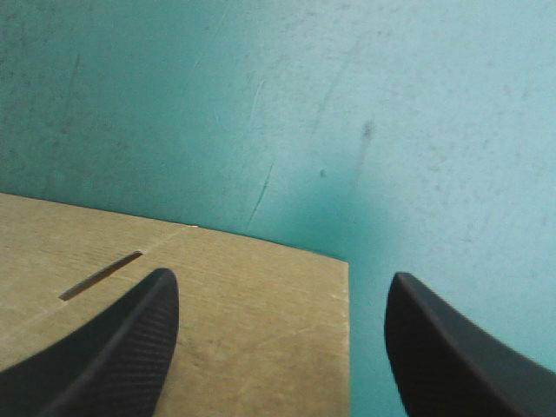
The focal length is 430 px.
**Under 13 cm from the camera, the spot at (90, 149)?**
no

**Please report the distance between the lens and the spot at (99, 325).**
about 8.8 cm

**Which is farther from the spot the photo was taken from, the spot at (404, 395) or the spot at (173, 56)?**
the spot at (173, 56)

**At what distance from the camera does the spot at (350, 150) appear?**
about 26.1 cm

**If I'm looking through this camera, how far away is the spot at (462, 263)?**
about 25.4 cm

